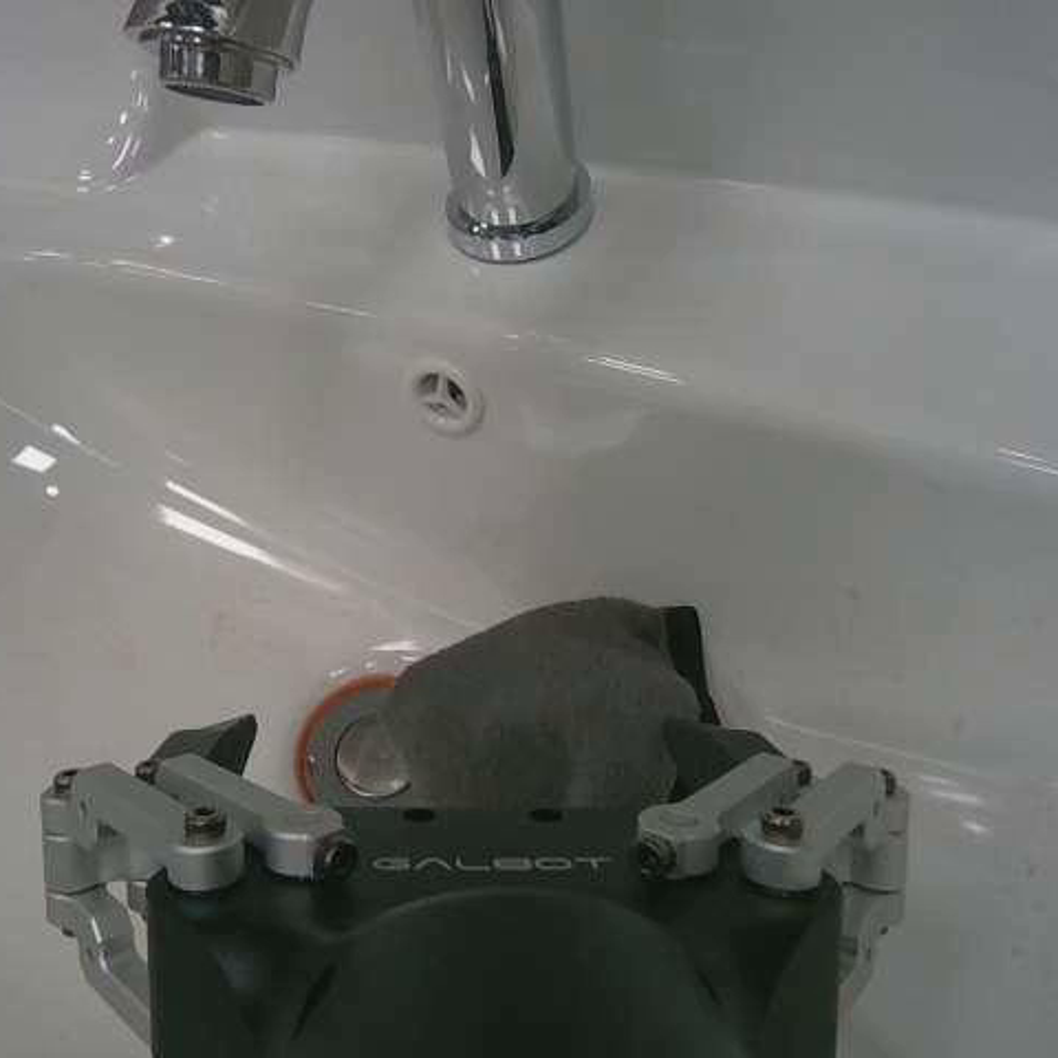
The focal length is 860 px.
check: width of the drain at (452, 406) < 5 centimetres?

Yes

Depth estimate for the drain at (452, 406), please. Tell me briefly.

That's 28.8 centimetres.

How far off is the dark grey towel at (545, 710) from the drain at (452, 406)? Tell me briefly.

It comes to 10.4 centimetres.

